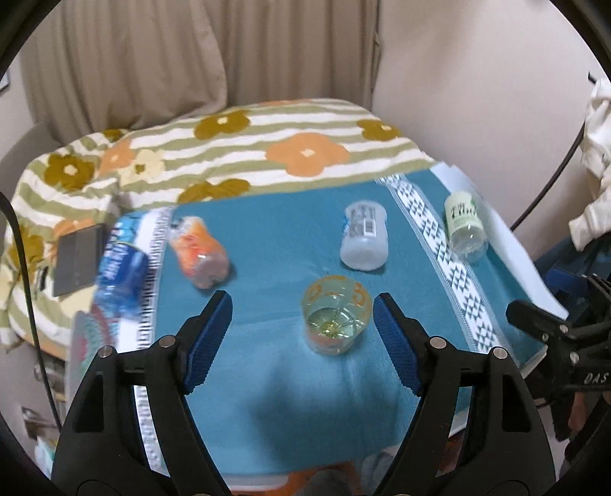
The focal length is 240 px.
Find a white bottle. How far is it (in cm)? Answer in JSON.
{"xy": [365, 237], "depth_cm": 26.2}
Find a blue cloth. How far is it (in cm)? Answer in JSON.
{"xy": [290, 389], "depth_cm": 20.5}
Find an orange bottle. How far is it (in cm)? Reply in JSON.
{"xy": [201, 252], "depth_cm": 24.5}
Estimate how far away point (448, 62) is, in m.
0.66
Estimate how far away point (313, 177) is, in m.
0.72
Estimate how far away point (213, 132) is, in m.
0.89
